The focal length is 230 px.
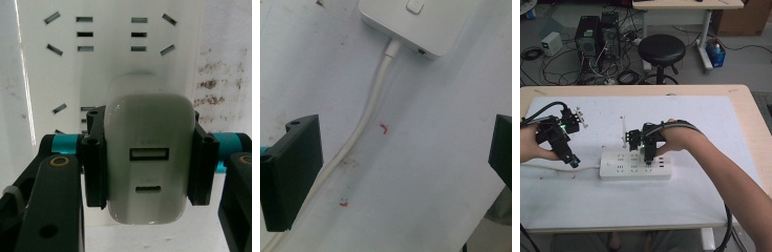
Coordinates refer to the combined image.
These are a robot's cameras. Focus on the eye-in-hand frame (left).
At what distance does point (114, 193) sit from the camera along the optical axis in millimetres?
88

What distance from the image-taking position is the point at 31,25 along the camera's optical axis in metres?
0.10

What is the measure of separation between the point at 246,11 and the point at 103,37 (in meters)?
0.09

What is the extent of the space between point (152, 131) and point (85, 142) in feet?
0.08

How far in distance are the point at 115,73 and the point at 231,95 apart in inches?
3.47

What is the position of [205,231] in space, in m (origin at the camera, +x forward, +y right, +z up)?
(0.195, 0.067, -0.089)

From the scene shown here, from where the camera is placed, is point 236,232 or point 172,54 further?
point 172,54

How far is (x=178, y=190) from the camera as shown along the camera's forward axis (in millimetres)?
89

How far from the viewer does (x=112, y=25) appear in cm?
10.4

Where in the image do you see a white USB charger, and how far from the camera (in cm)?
[148, 157], 8.4 cm

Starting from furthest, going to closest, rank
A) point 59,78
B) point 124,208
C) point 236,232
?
1. point 59,78
2. point 124,208
3. point 236,232

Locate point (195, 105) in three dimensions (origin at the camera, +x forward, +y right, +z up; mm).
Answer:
(156, 47, 14)

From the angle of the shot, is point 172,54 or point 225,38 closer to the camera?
point 172,54

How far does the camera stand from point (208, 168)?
0.275 feet

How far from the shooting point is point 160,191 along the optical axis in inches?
3.47

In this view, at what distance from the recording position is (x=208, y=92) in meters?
0.15

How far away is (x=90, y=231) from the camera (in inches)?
7.07

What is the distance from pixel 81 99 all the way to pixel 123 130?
0.149 ft
